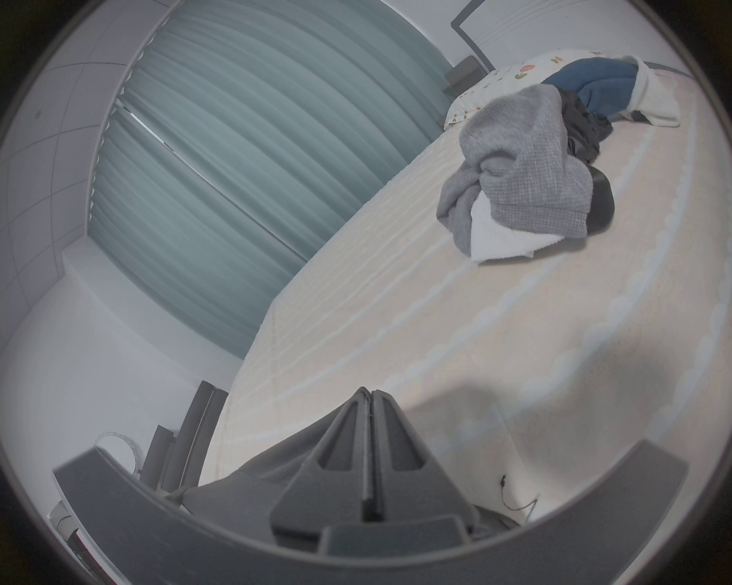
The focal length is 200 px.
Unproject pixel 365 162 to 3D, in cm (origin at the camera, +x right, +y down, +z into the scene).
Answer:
(0.0, -83.6, 113.3)

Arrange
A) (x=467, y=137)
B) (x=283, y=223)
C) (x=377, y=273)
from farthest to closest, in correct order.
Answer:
(x=283, y=223) > (x=377, y=273) > (x=467, y=137)

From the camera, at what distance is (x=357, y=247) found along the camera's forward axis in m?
0.596

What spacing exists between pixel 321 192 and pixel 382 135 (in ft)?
1.779

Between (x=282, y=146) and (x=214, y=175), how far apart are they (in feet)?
1.809

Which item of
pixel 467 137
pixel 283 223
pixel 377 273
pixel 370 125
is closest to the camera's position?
pixel 467 137

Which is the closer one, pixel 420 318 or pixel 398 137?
pixel 420 318

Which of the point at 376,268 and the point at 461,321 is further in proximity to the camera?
the point at 376,268

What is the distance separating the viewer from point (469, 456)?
4.11 inches

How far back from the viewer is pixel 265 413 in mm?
375

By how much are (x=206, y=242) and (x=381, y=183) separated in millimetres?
1451

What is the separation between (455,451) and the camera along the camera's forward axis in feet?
0.371

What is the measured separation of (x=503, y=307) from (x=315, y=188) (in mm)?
1339

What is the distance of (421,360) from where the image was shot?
0.191 meters

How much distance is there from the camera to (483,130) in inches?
6.16

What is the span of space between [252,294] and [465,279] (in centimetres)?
182.2

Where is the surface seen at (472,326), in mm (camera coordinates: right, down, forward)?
(101, 32, 170)

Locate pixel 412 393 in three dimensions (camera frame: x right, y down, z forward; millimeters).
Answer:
(45, 97, 174)

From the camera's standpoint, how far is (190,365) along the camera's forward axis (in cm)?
162.5

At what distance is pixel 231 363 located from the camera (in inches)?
80.46

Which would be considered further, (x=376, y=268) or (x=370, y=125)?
(x=370, y=125)

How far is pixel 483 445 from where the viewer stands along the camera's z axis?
0.339ft

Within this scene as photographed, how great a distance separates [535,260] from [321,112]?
140.1 cm
